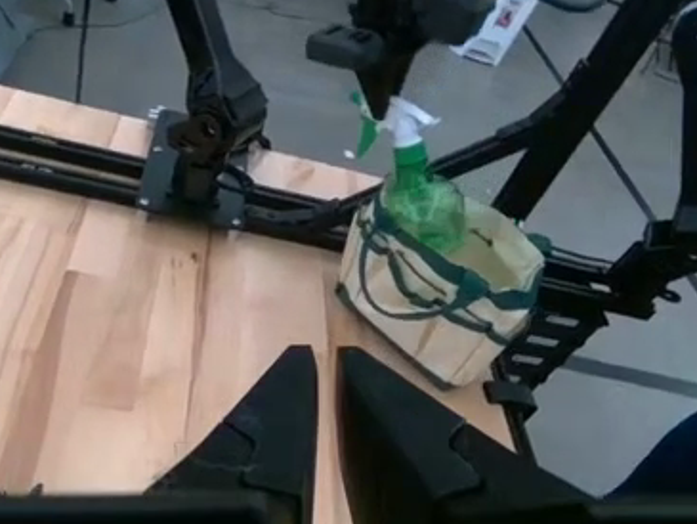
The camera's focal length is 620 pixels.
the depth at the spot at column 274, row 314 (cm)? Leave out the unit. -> 65.5
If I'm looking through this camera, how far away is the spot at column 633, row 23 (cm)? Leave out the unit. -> 61.0
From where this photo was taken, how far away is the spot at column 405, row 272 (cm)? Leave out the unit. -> 60.6
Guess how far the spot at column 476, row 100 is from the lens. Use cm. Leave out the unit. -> 355.1
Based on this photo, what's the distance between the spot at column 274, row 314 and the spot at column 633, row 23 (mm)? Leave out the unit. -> 441
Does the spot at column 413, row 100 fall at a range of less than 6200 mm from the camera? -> Yes
